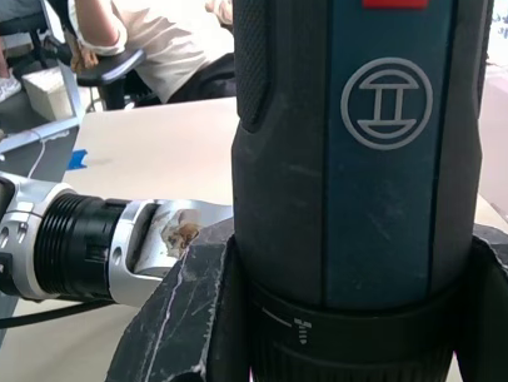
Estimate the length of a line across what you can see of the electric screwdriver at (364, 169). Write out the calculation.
Physical size ~ 3.5 cm
Endpoints: (233, 169), (478, 169)
Size in the image = 478 - 233 = 245 px
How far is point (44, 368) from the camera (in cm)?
30.5
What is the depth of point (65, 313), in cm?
32.7
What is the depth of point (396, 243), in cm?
6.7
